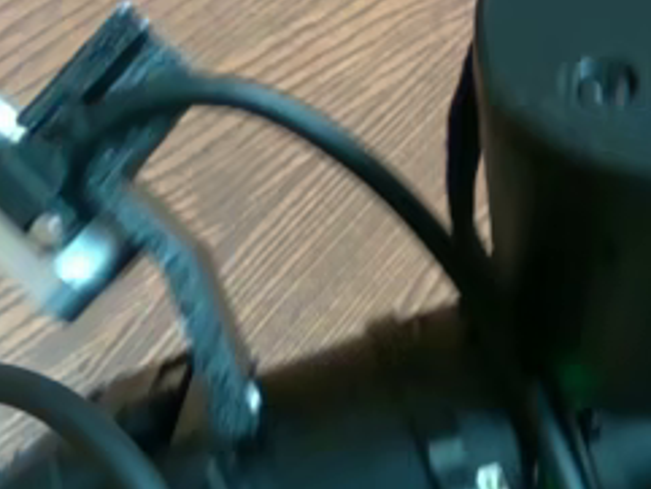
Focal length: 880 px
[request] I'd like the distance from the camera to the spot at pixel (387, 31).
A. 41 cm
B. 28 cm
C. 60 cm
D. 19 cm
[reply] C. 60 cm
[request] Compared to the spot at pixel (606, 203), how much farther from the lens is the spot at pixel (368, 317)?
A. 57 cm
B. 37 cm
C. 24 cm
[reply] B. 37 cm
[request] Distance from the spot at pixel (149, 287) to the spot at pixel (284, 44)?
A. 5 cm
B. 20 cm
C. 8 cm
D. 12 cm
[reply] B. 20 cm
[request] Of the spot at pixel (528, 212) and the spot at pixel (284, 44), is the latter farther from the camera?
A. Yes
B. No
[reply] A. Yes
[request] Calculate the distance from the spot at pixel (606, 203) to the spot at pixel (368, 317).
A. 37 cm
B. 75 cm
[reply] A. 37 cm
[request] If I'm looking through this camera, how far away is the spot at pixel (149, 287)?
A. 23 cm
B. 13 cm
C. 41 cm
[reply] C. 41 cm
[request] distance camera the spot at pixel (509, 163)
A. 8 cm
B. 12 cm
C. 17 cm
D. 5 cm
[reply] B. 12 cm
